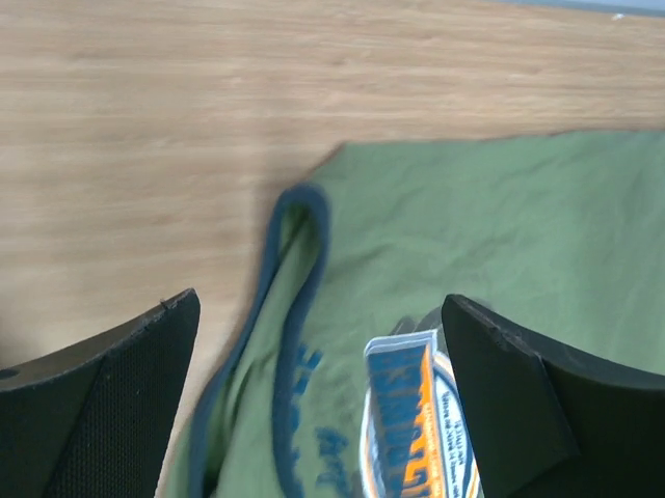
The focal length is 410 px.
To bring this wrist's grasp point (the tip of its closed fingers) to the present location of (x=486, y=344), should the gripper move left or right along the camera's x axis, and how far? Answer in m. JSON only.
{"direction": "right", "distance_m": 0.045}

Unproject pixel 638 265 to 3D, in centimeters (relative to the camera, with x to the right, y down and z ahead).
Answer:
(27.1, 1.2, 35.9)

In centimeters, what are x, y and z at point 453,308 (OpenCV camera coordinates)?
(4.1, 1.9, 13.8)

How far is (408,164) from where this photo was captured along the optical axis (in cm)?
28.9

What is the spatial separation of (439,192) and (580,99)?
0.520 feet

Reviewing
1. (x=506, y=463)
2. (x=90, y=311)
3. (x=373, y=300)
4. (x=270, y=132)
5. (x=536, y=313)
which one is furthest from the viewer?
(x=536, y=313)

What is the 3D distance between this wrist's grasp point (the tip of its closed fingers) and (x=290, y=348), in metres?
0.12

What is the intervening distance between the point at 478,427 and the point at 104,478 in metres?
0.09

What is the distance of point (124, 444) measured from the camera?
0.300ft

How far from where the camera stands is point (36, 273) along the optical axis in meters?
0.22

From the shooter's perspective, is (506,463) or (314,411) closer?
(506,463)

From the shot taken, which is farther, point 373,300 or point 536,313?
point 536,313

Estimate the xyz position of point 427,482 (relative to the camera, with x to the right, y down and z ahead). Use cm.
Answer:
(6.9, 16.9, 29.5)

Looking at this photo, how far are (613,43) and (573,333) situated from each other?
251 millimetres

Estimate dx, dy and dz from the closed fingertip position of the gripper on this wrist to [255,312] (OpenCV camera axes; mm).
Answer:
(-46, 21, 108)

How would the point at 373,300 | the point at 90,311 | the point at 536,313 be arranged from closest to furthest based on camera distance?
the point at 90,311, the point at 373,300, the point at 536,313

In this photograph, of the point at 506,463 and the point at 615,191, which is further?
the point at 615,191

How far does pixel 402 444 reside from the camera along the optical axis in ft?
0.95

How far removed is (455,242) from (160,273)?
20.3 cm

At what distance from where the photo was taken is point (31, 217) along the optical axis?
22.1cm

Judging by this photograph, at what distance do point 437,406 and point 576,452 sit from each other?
242mm

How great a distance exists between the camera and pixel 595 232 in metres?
0.34

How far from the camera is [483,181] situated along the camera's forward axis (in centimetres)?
30.8

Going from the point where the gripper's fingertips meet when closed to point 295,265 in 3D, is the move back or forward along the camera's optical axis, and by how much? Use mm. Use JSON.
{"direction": "forward", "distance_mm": 114}

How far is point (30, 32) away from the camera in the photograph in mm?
219

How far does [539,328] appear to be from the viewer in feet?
1.07

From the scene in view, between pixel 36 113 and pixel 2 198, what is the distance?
0.05 meters
